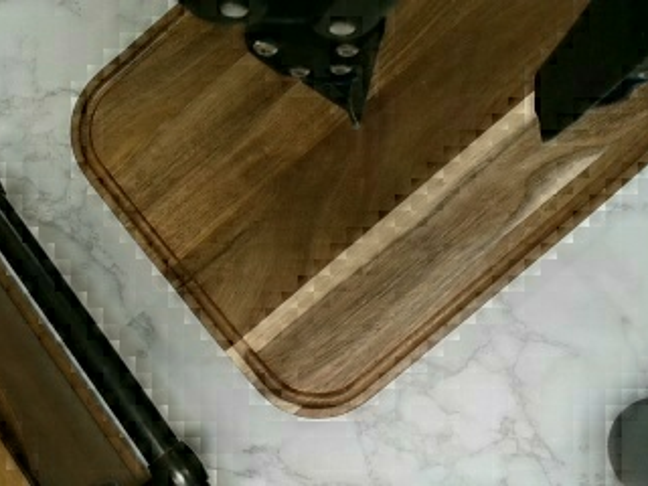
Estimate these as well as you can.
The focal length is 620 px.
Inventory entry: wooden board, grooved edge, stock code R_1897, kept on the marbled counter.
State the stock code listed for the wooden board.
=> The stock code for the wooden board is R_1897.
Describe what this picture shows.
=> A brown wooden board with rounded corners and a groove around its edge lies on a white marbled surface, with black gripper parts above it and a black bar at the lower left.
I'd like the distance from the camera to the handle at pixel <59, 304>. I need it in cm. Tell me briefly.
=> Looks like 38.3 cm.
Depth estimate for the point at pixel <369, 211>, please. I need it in cm. Tell me briefly.
=> Close to 44.1 cm.
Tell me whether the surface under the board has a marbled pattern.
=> Yes, it does.
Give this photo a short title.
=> Wooden board on marbled surface
